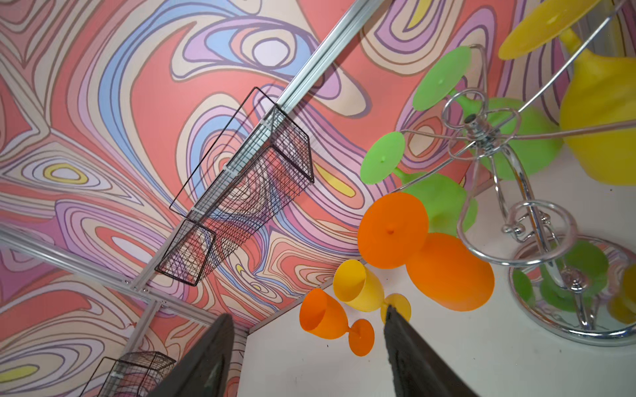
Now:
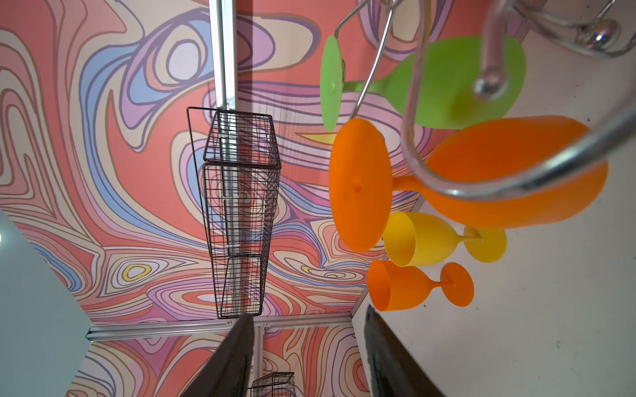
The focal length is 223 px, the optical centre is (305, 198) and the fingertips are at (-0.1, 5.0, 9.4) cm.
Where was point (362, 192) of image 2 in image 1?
[393, 236]
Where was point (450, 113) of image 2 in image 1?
[432, 219]
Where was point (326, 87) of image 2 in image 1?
[374, 156]
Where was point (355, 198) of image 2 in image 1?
[387, 236]
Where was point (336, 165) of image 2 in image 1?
[378, 208]
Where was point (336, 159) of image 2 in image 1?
[380, 207]
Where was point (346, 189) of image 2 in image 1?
[382, 228]
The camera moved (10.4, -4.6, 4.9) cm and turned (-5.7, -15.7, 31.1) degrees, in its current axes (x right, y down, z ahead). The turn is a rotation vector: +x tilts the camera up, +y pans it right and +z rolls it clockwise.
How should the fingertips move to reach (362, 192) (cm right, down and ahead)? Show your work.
Same point in image 1: (393, 236)
Lens distortion: small
Corrected for the turn = (393, 236) rotated by (5.7, 15.7, -31.1) degrees = (474, 141)
Disparity in x = 474 - 362 = 112 px
Pixels from centre = 474 - 305 = 169 px
Depth = (focal length · move right - pixels from centre · move ahead) / disparity = (223 · 10.4 - 169 · 4.9) / 112 = (2319.2 - 828.1) / 112 = 1491.1 / 112 = 13.3 cm
Right of the camera = (x - centre x) · depth / focal length = (362 - 305) · 13.3 / 223 = 3.4 cm
Down from the camera = (y - centre y) · depth / focal length = (192 - 198) · 13.3 / 223 = -0.4 cm
From the fingertips = (right, down, depth) - fingertips = (3.4, -0.4, 13.3) - (-0.1, 5.0, 9.4) = (3.5, -5.4, 3.9) cm
Between the fingers? no
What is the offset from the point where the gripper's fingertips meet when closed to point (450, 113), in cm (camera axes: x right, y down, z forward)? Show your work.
Same point in image 1: (432, 219)
Lens distortion: small
Corrected for the turn = (432, 219) rotated by (5.7, 15.7, -31.1) degrees = (513, 96)
Disparity in x = 513 - 450 = 63 px
Pixels from centre = 513 - 305 = 208 px
Depth = (focal length · move right - pixels from centre · move ahead) / disparity = (223 · 10.4 - 208 · 4.9) / 63 = (2319.2 - 1019.2) / 63 = 1300 / 63 = 20.6 cm
Right of the camera ≈ 13.5 cm
Down from the camera ≈ -7.4 cm
From the fingertips = (right, down, depth) - fingertips = (13.5, -7.4, 20.6) - (-0.1, 5.0, 9.4) = (13.6, -12.4, 11.2) cm
Between the fingers? no
